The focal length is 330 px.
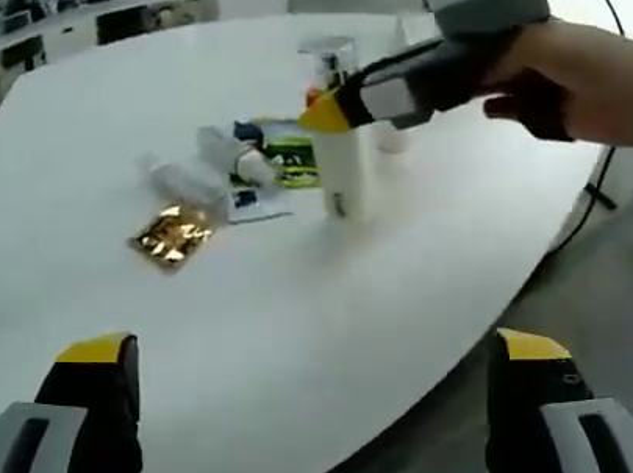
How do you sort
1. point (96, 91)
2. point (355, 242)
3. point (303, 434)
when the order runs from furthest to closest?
point (96, 91)
point (355, 242)
point (303, 434)

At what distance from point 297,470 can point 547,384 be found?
0.533ft

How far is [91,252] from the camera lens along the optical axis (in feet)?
0.860

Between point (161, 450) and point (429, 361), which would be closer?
point (161, 450)

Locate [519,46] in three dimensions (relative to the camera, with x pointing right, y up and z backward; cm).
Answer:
(10.2, 8.9, -12.0)

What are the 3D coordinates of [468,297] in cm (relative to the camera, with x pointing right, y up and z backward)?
(13.3, -5.6, -26.8)

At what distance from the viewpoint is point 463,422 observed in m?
0.191

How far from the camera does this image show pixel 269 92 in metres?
0.517

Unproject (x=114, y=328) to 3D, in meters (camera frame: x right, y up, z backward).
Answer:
(-0.156, -0.077, -0.218)

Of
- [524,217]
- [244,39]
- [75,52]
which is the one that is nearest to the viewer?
[524,217]

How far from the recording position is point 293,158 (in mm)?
379

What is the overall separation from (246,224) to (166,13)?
155.96 inches

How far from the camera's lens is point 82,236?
10.73 inches

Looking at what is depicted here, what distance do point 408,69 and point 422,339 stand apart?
0.191 metres

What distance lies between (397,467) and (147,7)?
141.78 inches

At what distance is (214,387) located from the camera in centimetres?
20.2

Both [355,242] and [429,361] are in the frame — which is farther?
[355,242]

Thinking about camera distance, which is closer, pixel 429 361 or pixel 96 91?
pixel 429 361

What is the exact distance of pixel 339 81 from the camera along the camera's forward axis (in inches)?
8.35

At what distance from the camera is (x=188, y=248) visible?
0.915 ft

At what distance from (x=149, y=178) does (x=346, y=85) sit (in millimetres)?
232

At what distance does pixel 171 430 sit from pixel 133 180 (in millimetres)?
276

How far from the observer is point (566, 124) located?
132 mm
